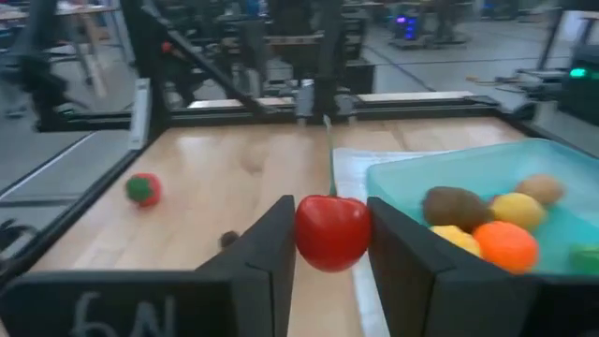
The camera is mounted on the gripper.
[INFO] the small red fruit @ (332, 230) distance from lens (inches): 3
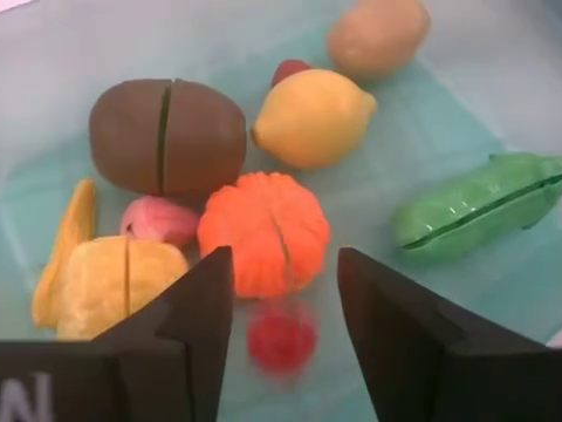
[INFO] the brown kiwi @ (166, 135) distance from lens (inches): 5
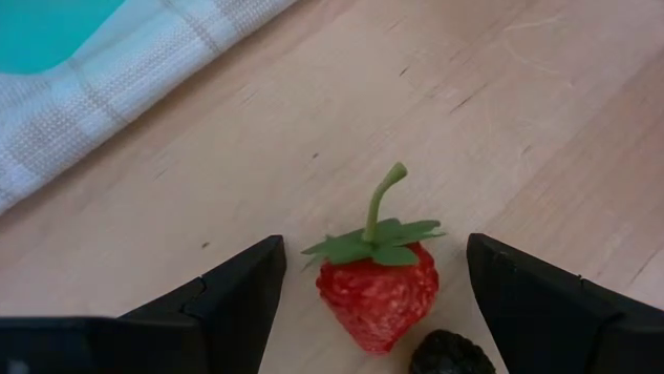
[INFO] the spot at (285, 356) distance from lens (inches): 4
